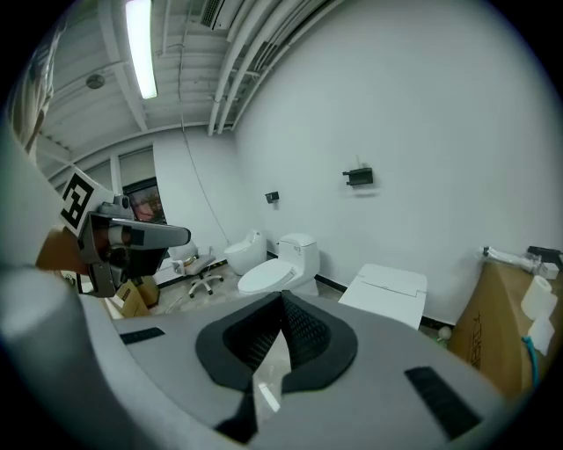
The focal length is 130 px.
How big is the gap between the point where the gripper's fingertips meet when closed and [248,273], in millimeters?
1094

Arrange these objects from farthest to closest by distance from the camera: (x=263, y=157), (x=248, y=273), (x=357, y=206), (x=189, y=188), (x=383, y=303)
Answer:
(x=189, y=188)
(x=263, y=157)
(x=248, y=273)
(x=357, y=206)
(x=383, y=303)

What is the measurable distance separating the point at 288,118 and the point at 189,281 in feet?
8.91

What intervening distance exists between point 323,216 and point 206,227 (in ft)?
6.48

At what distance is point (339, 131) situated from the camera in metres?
0.79

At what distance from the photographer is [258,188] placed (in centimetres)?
203.1

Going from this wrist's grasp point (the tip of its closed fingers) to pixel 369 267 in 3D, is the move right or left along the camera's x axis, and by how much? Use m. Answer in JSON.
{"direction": "right", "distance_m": 0.559}

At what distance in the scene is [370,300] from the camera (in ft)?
1.74

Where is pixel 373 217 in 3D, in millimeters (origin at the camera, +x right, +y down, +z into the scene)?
(614, -66, 804)

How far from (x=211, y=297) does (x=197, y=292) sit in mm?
346

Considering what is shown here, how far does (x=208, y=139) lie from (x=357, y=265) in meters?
2.99

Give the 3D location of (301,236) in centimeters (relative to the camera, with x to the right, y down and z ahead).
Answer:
(16.2, 8.5, 115.7)

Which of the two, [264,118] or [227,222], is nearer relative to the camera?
[264,118]

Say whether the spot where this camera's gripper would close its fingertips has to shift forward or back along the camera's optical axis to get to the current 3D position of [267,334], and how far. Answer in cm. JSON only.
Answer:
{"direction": "back", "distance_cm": 2.0}

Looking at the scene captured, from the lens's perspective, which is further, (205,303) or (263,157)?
(263,157)

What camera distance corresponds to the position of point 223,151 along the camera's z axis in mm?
2210

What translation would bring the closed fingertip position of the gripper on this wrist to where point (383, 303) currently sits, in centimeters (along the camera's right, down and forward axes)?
(47.8, 30.4, 37.7)

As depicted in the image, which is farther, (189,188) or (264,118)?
(189,188)

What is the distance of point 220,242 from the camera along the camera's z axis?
7.559ft

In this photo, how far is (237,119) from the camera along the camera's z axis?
184.8 centimetres

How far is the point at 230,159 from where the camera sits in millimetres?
2294

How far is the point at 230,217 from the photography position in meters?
2.38

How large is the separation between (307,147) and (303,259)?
38.22 inches

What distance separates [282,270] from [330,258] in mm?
508

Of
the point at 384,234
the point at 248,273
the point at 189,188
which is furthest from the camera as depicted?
the point at 189,188

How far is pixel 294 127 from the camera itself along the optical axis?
1093 mm

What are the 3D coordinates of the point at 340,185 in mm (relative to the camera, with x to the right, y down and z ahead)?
(440, -314, 941)
